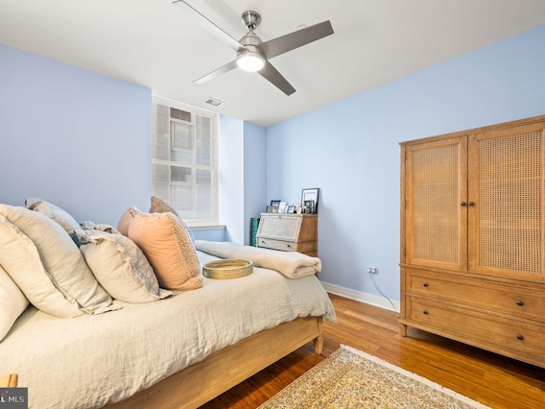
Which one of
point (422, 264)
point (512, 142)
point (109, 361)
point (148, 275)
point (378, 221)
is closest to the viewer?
point (109, 361)

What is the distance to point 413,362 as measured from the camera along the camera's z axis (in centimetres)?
187

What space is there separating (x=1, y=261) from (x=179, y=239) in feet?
2.19

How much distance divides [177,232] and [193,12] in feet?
4.17

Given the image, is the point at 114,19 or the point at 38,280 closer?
the point at 38,280

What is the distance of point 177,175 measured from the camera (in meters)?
3.72

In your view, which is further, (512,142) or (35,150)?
(35,150)

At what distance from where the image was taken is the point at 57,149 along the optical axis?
8.11 ft

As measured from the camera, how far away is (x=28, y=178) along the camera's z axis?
7.64 feet

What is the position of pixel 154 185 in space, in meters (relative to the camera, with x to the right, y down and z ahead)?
(-1.58, -0.25, 3.49)

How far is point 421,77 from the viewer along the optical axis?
8.81ft

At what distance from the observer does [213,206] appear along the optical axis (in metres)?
4.19

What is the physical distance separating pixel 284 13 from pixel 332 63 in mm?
799

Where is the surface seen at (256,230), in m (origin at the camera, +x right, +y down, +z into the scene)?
(-0.24, 0.40, 4.02)

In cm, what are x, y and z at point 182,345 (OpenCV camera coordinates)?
(-40, 63, 117)

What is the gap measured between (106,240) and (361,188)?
2.69 meters

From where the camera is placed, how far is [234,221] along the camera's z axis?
13.5 ft

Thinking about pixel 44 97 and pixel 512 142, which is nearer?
pixel 512 142

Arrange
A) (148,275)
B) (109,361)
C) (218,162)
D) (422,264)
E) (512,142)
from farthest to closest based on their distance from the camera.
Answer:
(218,162)
(422,264)
(512,142)
(148,275)
(109,361)

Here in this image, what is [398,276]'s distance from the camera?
9.21ft

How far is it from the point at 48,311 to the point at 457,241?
2497 millimetres

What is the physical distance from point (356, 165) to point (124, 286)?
9.01 ft

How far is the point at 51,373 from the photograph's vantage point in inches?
34.1
